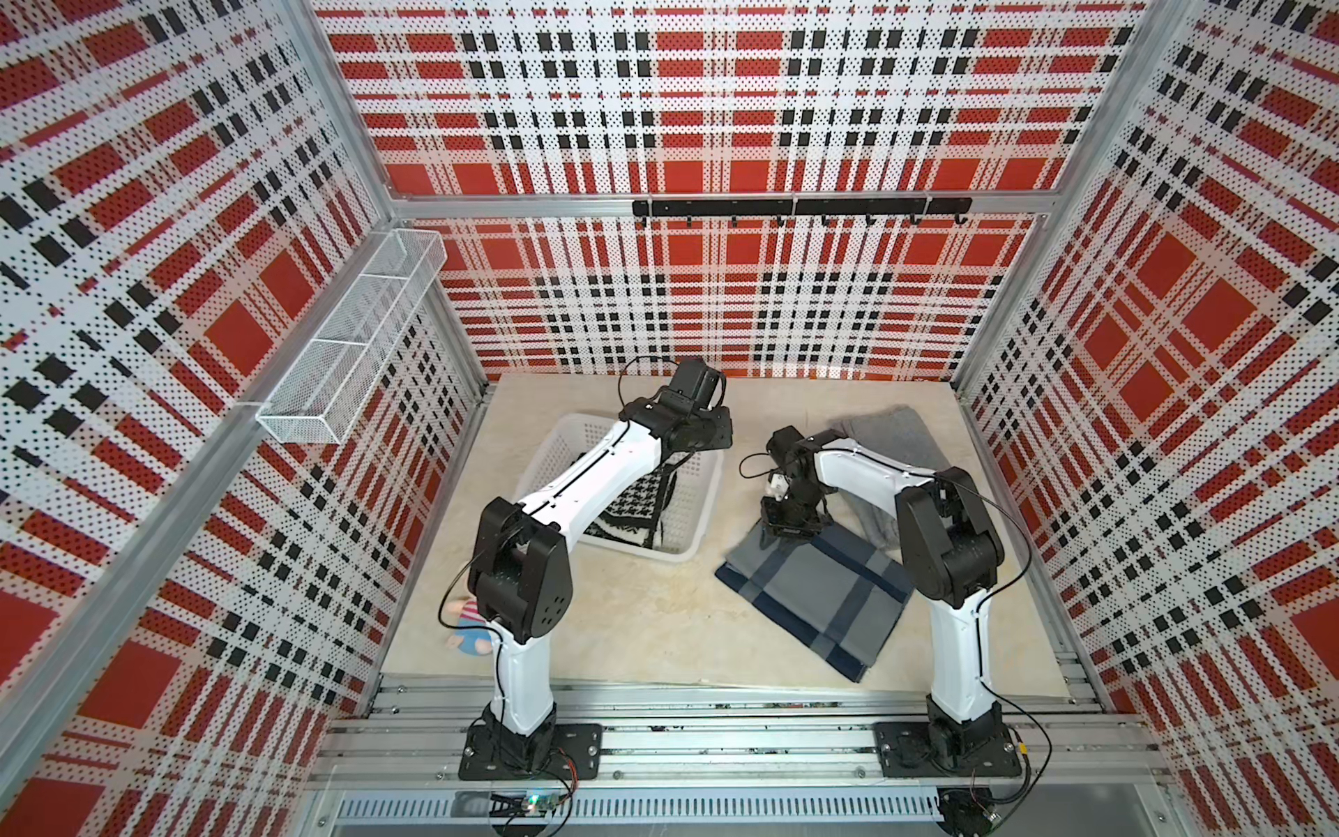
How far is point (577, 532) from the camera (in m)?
0.52
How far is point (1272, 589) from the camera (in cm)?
60.1
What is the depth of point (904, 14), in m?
0.72
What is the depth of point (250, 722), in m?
0.64
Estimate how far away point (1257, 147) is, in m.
0.61
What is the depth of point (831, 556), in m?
0.93
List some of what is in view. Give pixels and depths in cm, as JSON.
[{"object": "black hook rail", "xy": [780, 208], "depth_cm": 90.0}, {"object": "aluminium rail frame", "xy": [687, 758], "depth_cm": 74.6}, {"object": "white wire mesh shelf", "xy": [319, 399], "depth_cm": 69.7}, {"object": "green circuit board", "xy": [502, 803], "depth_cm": 73.4}]
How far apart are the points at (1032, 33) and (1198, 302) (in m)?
0.45
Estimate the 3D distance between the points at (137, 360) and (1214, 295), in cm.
125.5
